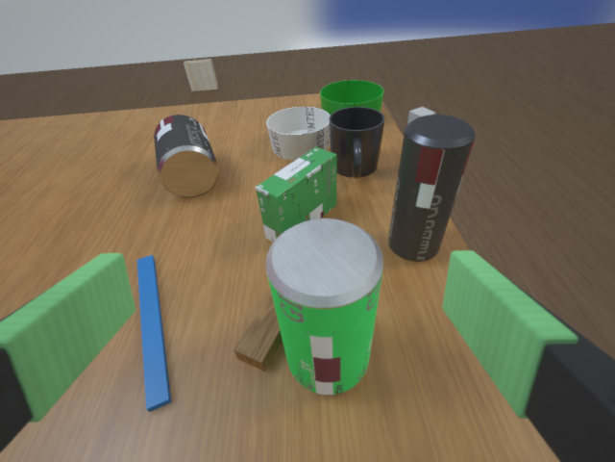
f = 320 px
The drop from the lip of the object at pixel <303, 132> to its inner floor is 3.8cm.
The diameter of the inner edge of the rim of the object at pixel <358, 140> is 6.8cm.
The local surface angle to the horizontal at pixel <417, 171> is 90 degrees.
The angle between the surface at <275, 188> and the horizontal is 0 degrees.
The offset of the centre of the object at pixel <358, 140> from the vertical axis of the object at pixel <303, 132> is 10.4cm.
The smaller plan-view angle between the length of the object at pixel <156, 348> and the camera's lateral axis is 66 degrees.
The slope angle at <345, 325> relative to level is 90 degrees.
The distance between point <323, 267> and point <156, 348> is 18.4cm.
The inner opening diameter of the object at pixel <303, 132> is 9.5cm.
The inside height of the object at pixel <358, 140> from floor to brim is 6.5cm.
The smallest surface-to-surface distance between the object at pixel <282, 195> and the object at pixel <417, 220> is 7.9cm.
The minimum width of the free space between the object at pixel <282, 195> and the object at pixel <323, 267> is 9.4cm.
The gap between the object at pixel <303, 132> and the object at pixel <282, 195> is 9.2cm.
